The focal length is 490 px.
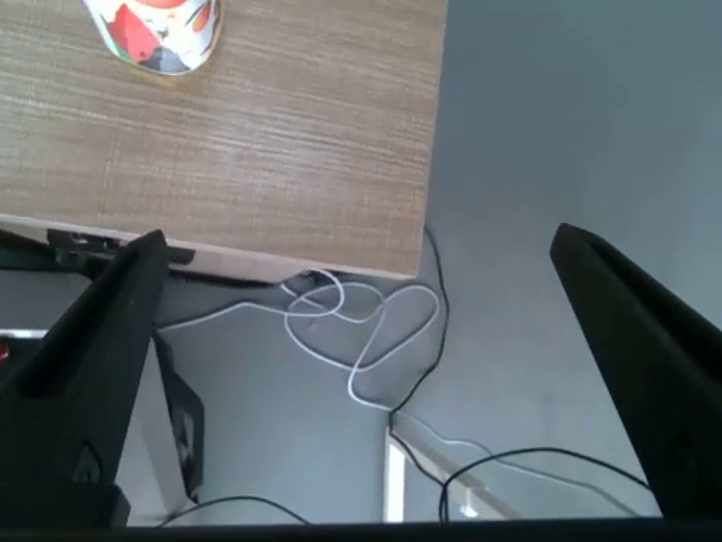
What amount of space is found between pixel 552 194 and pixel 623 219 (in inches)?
7.39

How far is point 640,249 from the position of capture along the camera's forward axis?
1.295m

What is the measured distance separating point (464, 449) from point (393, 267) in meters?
1.000

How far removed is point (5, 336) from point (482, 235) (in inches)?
40.05

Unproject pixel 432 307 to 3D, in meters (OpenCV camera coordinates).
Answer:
(0.173, 0.089, 1.227)

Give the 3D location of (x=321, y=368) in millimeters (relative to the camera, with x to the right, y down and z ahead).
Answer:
(-94, 227, 1153)

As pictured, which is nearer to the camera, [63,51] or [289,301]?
[63,51]

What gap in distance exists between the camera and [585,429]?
1.289 m

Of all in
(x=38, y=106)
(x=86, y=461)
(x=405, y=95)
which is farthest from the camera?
(x=405, y=95)

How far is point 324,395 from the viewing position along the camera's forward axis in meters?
1.152

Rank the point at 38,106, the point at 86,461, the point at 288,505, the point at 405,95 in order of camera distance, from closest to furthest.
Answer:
1. the point at 86,461
2. the point at 38,106
3. the point at 405,95
4. the point at 288,505

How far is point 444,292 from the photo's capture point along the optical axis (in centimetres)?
122.3

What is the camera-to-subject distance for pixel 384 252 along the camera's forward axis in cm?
31.7

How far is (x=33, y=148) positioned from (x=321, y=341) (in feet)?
3.012

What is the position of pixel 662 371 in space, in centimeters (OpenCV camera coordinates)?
(5.1, 1.7, 8.8)

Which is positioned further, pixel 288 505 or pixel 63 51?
pixel 288 505

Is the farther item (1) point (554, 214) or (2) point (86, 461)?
(1) point (554, 214)

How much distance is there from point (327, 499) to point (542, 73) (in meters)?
1.152

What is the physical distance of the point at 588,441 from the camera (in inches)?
50.67

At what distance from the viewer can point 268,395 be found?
1121 mm

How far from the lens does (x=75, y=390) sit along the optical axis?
7.3 cm

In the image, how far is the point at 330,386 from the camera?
45.52 inches

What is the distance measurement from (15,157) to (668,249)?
1436 mm
